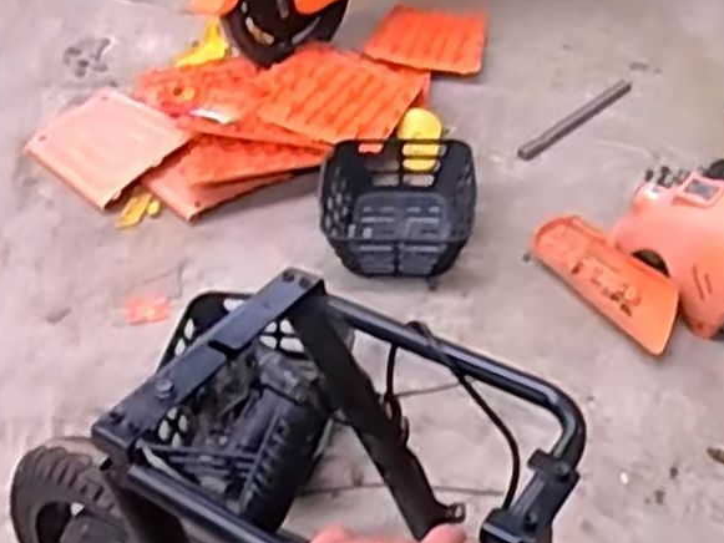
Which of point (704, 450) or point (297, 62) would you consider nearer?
point (704, 450)

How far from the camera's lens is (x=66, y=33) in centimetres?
278.2

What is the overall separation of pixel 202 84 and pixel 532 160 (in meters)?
0.853

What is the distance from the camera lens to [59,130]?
224.6 cm

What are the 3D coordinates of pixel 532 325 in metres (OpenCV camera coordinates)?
(0.310, 0.098, 1.747)

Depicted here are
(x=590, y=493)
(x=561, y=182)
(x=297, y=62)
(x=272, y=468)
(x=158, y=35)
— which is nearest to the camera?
(x=272, y=468)

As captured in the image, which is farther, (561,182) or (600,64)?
(600,64)

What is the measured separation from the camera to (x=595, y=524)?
138.2 centimetres

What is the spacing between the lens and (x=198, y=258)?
1913mm

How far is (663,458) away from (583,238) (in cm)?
51.5

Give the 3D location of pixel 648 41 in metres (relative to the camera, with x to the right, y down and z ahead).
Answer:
(0.776, -0.623, 2.575)

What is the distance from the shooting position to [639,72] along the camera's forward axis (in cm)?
251.0

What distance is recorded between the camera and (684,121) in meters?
2.338

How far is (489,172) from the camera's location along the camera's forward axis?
2171 mm

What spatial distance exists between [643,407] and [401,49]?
1313 millimetres

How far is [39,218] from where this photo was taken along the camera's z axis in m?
2.011

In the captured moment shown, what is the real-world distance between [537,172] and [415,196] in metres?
0.280

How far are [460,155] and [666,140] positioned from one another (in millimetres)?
571

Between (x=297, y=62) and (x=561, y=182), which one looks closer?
(x=561, y=182)

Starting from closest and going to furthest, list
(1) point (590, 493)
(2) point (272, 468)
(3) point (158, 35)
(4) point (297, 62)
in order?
(2) point (272, 468) → (1) point (590, 493) → (4) point (297, 62) → (3) point (158, 35)

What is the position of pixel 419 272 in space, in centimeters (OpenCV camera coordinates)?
(10.9, 0.1, 181.9)

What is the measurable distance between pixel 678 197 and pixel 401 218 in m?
0.584

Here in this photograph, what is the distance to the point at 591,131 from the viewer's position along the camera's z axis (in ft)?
7.309
